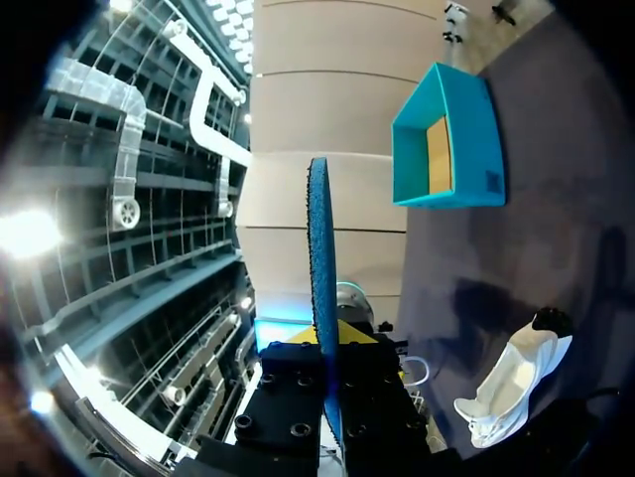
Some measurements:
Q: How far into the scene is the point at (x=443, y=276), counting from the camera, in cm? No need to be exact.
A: 57 cm
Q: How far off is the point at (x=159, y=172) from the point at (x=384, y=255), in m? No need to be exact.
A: 4.63 m
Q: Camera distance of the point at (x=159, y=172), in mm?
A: 3115 mm
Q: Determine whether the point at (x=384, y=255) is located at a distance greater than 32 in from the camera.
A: Yes
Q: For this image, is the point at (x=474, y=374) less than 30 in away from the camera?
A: Yes
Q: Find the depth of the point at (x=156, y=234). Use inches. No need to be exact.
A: 132 in
